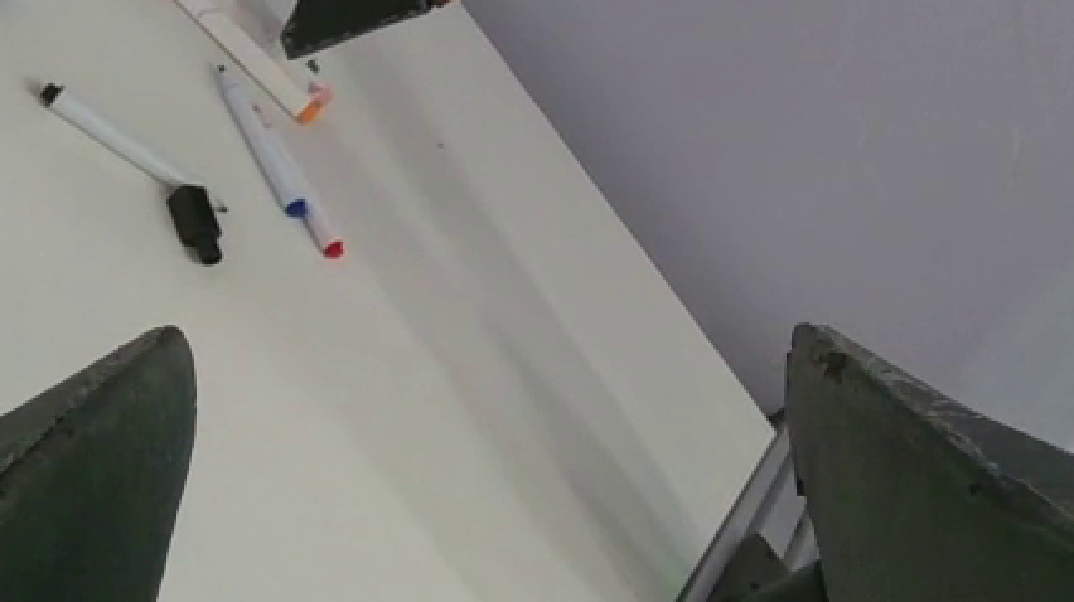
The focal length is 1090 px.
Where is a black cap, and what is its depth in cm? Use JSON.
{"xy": [192, 210], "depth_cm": 43.3}
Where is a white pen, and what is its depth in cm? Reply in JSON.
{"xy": [276, 159], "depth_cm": 50.4}
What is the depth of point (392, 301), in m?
0.517
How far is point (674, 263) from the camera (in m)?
0.845
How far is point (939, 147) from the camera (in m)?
0.754
